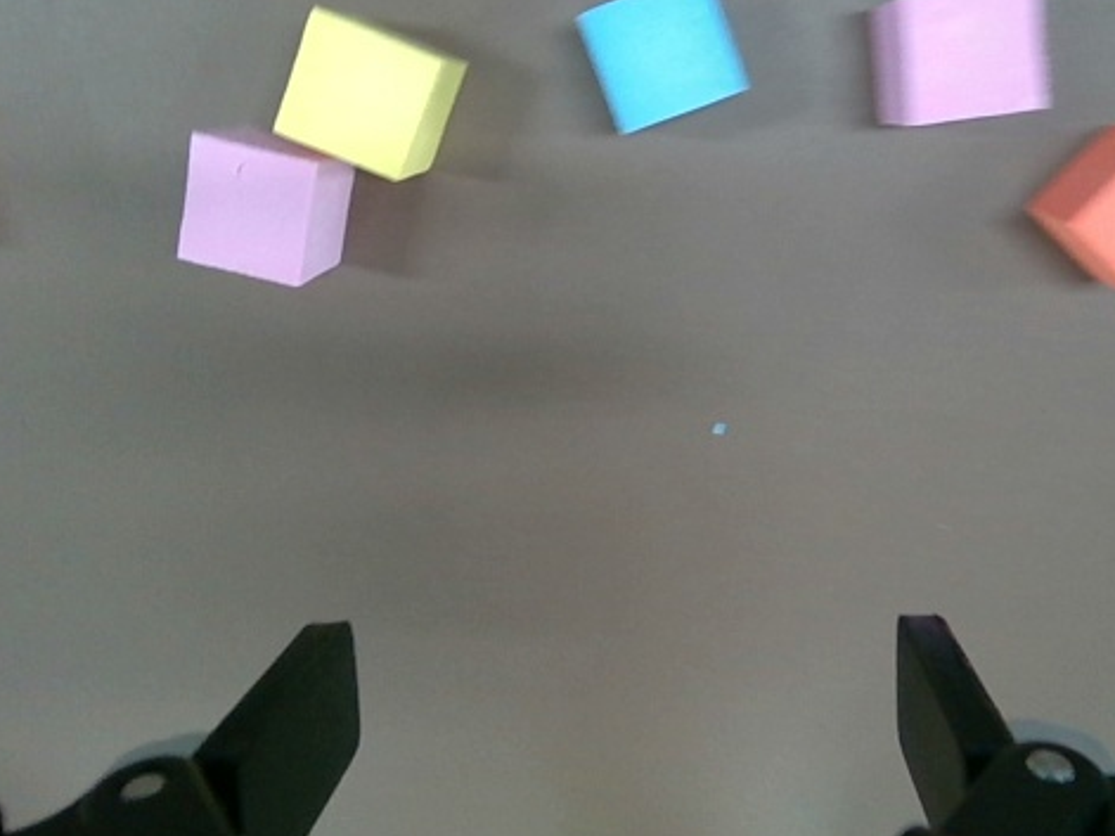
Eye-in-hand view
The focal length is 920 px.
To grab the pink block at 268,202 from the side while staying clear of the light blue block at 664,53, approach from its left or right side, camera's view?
Left
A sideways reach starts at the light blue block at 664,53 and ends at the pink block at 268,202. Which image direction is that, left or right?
Left
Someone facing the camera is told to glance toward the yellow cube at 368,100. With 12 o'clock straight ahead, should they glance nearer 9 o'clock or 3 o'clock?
3 o'clock
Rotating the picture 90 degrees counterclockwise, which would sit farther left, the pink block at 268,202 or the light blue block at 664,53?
The light blue block
